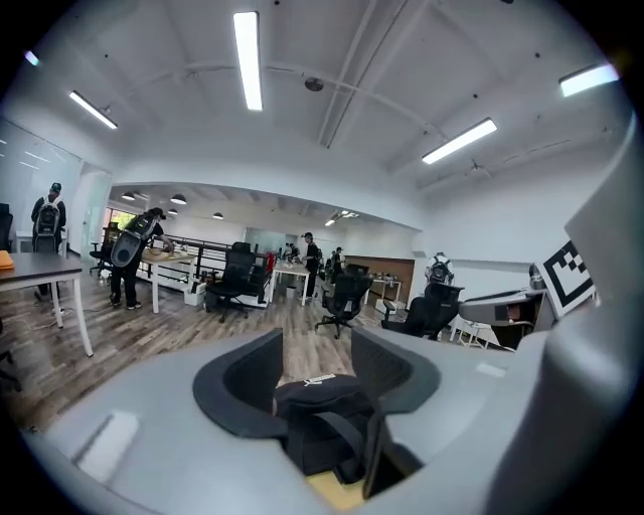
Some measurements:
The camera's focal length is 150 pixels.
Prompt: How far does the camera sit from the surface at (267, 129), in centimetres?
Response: 265.3

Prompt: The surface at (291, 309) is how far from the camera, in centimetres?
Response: 303.2

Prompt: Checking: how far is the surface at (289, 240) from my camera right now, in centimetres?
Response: 521.1

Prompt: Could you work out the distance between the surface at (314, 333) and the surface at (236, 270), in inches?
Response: 64.5

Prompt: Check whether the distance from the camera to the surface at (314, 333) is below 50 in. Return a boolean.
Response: false

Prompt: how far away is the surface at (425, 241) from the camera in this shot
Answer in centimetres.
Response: 339.8

